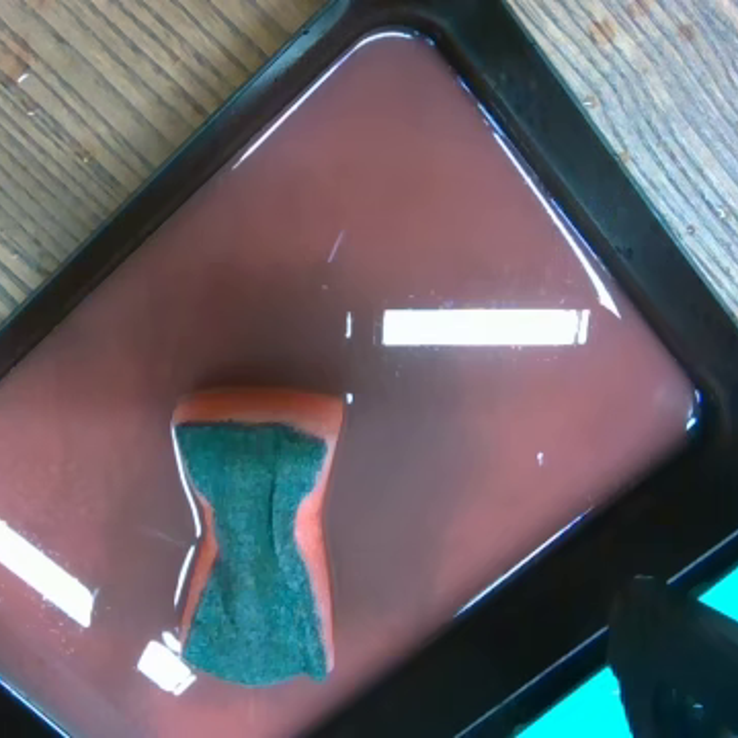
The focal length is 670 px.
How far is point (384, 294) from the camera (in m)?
0.213
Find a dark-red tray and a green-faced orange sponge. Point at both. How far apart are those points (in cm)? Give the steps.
Dark-red tray: pixel (44, 390), depth: about 21.8 cm
Green-faced orange sponge: pixel (257, 536), depth: about 20.2 cm
Offset in the image plane: about 8.3 cm
Depth offset = 21.8 - 20.2 = 1.6 cm
Straight-line distance = sqrt(offset in the image plane^2 + depth offset^2) = sqrt(8.3^2 + 1.6^2) = 8.5 cm
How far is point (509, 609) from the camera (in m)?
0.232
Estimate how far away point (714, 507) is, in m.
0.203
